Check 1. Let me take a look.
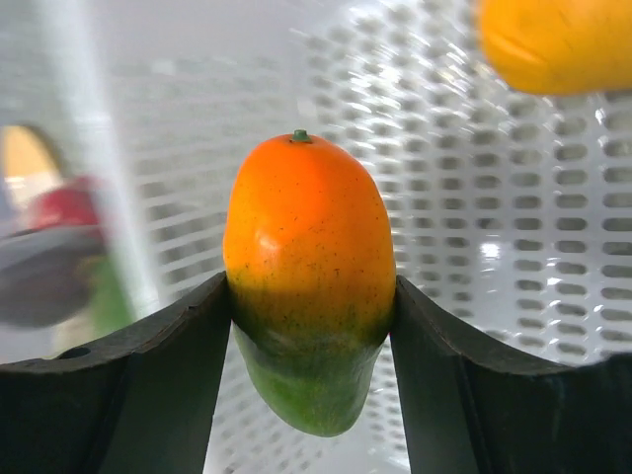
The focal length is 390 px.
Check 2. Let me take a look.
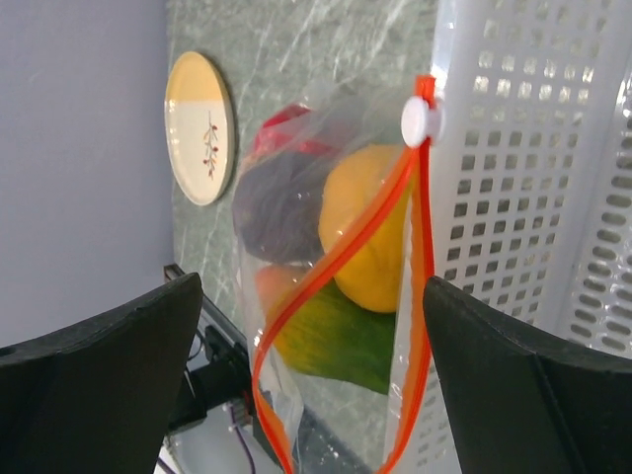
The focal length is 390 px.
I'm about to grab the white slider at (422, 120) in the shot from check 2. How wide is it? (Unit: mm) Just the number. 16
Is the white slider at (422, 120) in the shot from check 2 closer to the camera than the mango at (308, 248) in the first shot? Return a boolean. False
